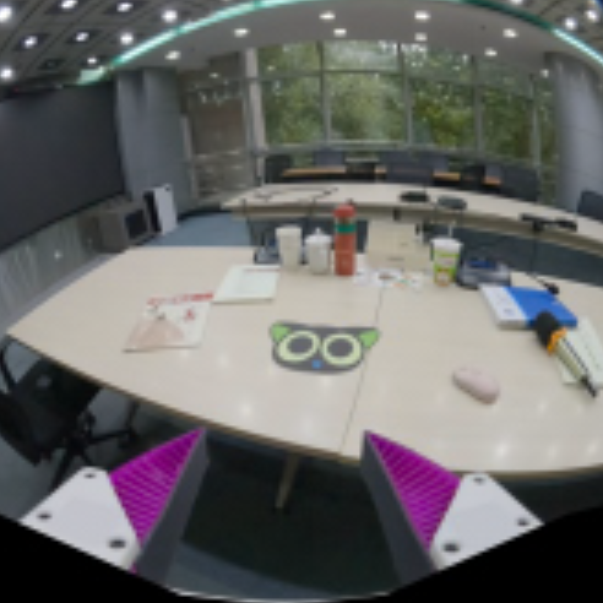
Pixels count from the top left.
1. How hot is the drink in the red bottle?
The photo can't show the temperature of anything inside the bottle.
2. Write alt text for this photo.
A gripper with purple ridged fingers faces a conference room table holding a cat-face mat, a mouse, cups and papers.
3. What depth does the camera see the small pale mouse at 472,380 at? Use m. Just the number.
0.5
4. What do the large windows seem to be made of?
Glass panes in frames
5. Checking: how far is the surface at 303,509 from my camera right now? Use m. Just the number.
1.0
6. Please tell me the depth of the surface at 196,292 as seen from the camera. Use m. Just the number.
1.0
